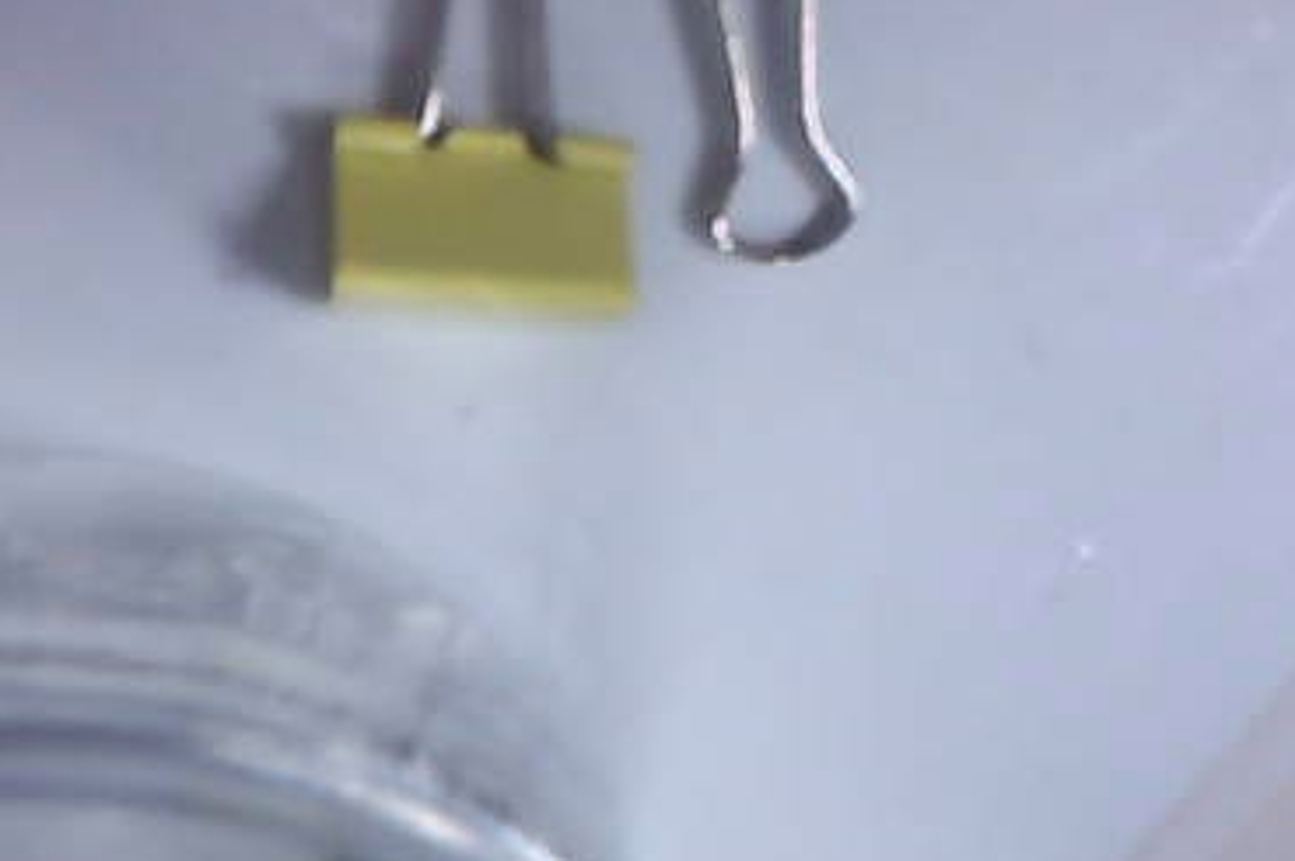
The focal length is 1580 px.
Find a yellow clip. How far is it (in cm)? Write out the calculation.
Position in the image: (463, 218)
Opposite edges: (336, 205), (626, 224)
Size in the image = √((626 − 336)² + (224 − 205)²) = 291 px
Physical size ≈ 2.4 cm
Distance from the camera = focal length × physical size / size in the image = 1580 × 2.4 / 291 = 13.0 cm
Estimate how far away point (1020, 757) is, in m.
0.17
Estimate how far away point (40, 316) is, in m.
0.13
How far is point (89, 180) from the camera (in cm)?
13.2
